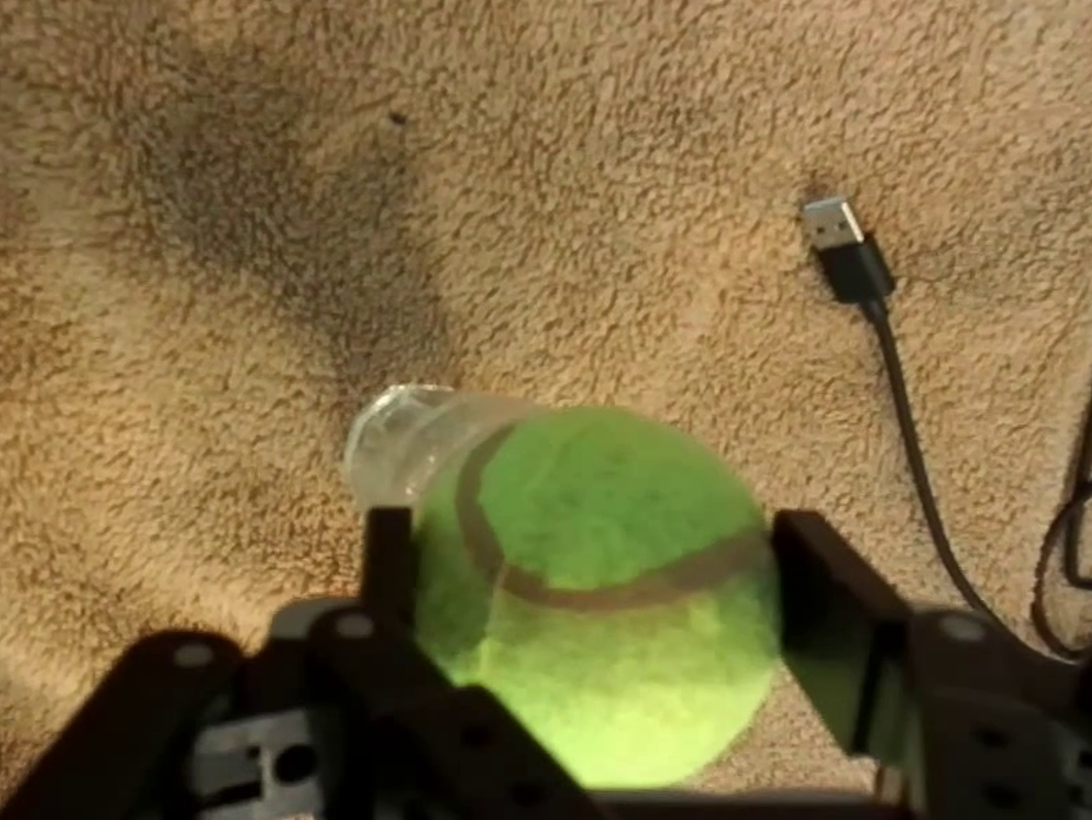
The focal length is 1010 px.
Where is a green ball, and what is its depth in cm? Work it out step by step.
Pixel: (599, 588)
Endpoints: (455, 463), (757, 707)
Apparent size = sqrt((757 - 455)**2 + (707 - 463)**2) = 388 px
True size ~ 5.7 cm
Distance from the camera = focal length * true size / apparent size = 1010 * 5.7 / 388 = 14.8 cm
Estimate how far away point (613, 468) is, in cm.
14.8
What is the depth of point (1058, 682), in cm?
12.1
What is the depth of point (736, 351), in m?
0.26
